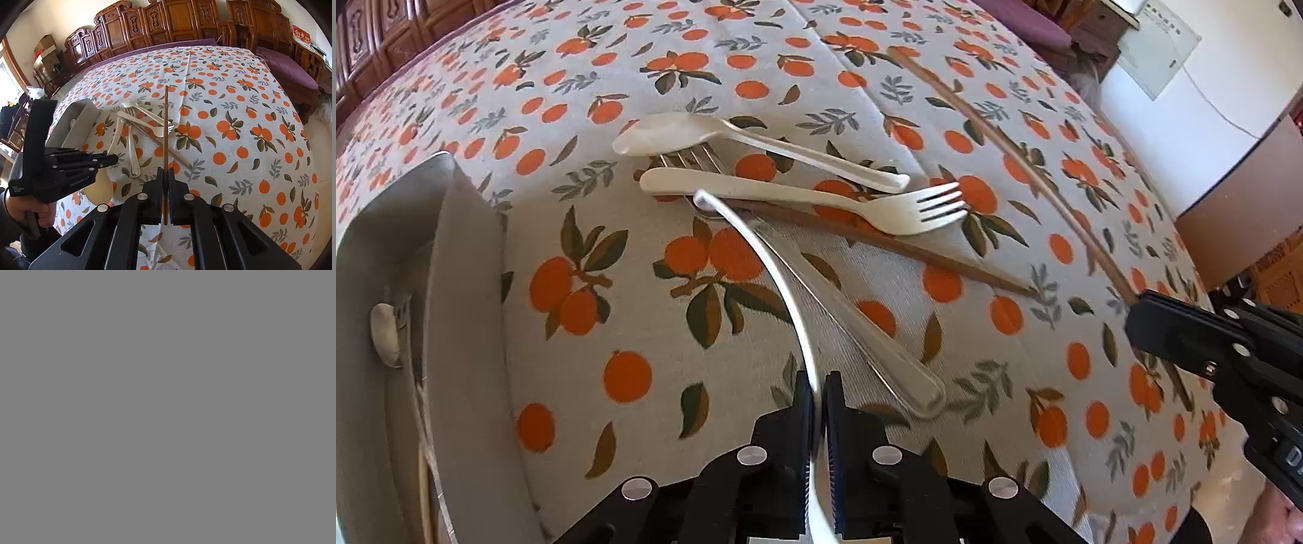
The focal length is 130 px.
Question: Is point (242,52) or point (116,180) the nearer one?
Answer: It looks like point (116,180) is nearer.

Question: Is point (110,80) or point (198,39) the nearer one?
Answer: It looks like point (110,80) is nearer.

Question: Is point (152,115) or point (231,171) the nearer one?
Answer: It looks like point (231,171) is nearer.

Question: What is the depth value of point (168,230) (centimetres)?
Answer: It's 14.3 centimeters away.

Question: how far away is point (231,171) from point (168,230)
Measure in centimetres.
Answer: Best guess: 12.3 centimeters.

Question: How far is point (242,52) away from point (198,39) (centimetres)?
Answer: Best guess: 72.4 centimeters.

